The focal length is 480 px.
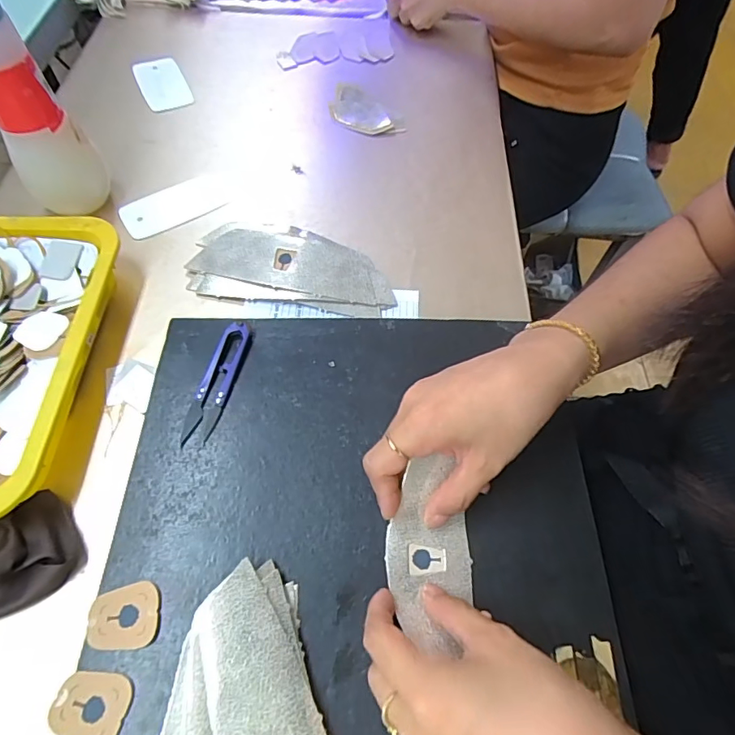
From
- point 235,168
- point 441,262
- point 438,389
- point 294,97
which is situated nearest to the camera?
point 438,389

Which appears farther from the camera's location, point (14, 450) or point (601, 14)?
point (601, 14)

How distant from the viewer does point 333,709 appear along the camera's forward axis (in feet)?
0.849

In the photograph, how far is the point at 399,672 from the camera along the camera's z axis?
220 millimetres

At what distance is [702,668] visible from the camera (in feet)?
0.967

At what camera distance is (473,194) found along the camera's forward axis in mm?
490

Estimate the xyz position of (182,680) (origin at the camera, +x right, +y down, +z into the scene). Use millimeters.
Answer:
(-99, 166, 255)

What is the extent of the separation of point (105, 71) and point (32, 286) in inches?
13.69

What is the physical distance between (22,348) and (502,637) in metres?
0.378

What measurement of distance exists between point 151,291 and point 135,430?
0.433ft

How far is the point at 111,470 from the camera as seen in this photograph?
0.340 meters

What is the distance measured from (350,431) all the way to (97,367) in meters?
0.212

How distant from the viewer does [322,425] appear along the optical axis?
1.113ft

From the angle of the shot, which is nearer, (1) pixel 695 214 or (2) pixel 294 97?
(1) pixel 695 214

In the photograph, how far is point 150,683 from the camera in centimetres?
26.0

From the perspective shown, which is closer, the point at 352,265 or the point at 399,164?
the point at 352,265

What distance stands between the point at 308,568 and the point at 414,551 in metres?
0.066

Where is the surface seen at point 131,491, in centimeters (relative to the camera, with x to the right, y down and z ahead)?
(-15.4, 8.1, 30.9)

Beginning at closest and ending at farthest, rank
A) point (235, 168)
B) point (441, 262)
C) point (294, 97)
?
point (441, 262), point (235, 168), point (294, 97)

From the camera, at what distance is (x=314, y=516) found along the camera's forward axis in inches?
12.14

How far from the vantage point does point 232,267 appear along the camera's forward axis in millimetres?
420

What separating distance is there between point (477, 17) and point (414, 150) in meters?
0.245

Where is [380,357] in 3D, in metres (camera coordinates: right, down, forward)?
(0.010, -0.008, 0.367)
